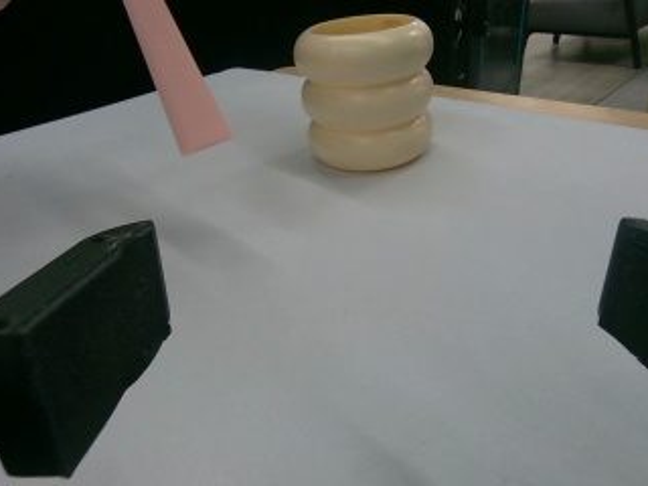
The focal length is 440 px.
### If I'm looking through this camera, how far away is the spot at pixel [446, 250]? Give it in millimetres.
249 millimetres.

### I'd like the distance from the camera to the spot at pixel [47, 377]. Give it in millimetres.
61 millimetres.

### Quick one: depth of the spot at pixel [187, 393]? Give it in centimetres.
19.1 centimetres.

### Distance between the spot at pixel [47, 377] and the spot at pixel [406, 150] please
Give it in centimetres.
30.1 centimetres.

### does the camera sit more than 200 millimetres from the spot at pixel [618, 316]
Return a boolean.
False

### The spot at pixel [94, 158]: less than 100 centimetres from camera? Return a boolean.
True

